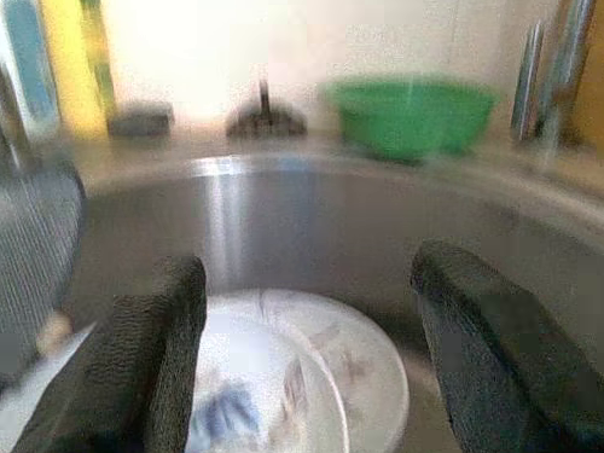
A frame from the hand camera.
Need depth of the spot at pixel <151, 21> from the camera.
Approx. 44.3 centimetres.
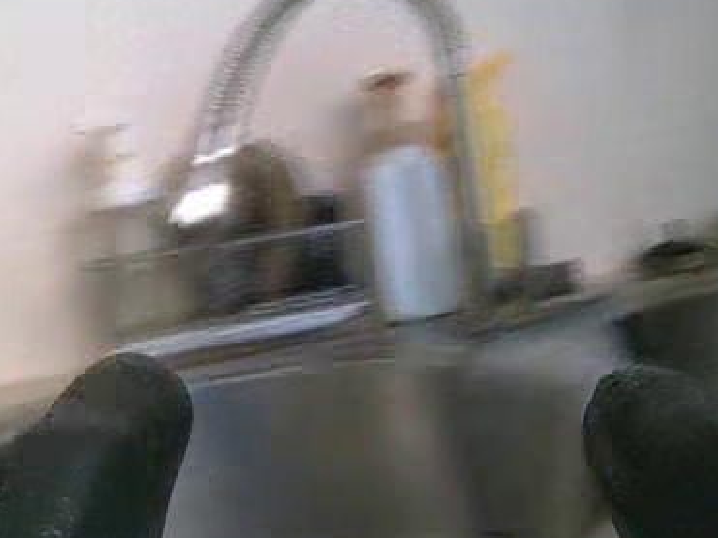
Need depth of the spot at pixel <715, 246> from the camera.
Approx. 73.6 centimetres.
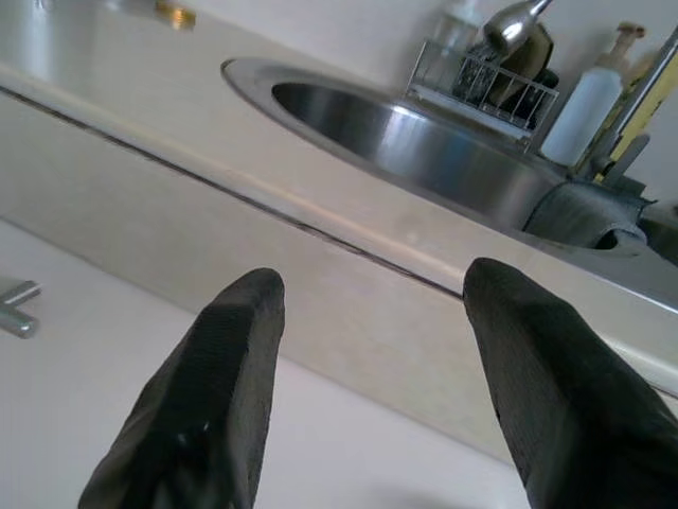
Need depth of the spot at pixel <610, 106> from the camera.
Approx. 59.2 centimetres.
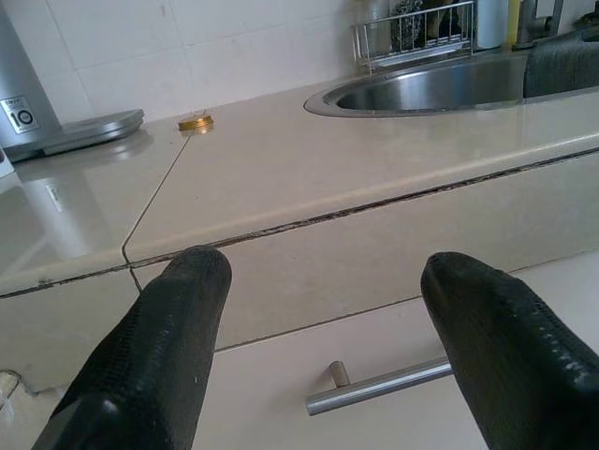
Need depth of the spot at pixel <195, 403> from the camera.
Approx. 7.4 centimetres.
